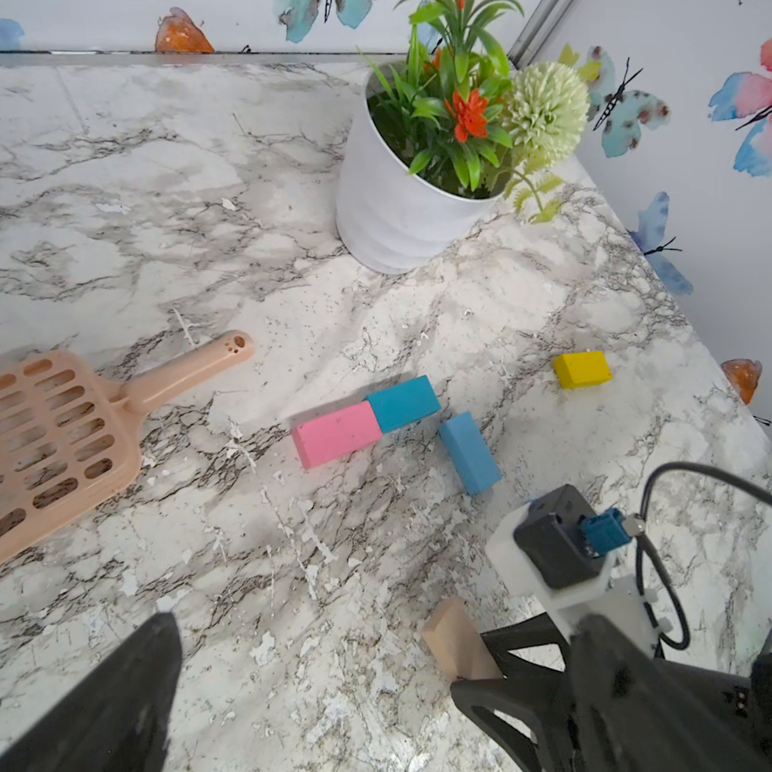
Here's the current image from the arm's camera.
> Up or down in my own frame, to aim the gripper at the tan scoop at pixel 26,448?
It's down.
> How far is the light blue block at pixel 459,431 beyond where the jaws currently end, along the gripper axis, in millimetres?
247mm in the pointing direction.
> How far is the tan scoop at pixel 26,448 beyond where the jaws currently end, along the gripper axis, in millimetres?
136mm in the pointing direction.
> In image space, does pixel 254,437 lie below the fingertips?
No.
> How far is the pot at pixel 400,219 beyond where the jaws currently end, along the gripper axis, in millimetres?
289mm in the pointing direction.
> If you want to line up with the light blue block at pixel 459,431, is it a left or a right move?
Right, that's it.
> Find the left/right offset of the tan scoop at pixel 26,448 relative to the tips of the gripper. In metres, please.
Looks like 0.184m left.
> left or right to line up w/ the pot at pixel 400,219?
Right, that's it.
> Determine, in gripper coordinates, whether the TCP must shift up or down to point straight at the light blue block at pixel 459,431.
It's down in the gripper's frame.
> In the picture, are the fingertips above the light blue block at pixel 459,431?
No.
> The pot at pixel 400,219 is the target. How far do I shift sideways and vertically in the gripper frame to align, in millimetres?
Move 21mm right and 30mm up.
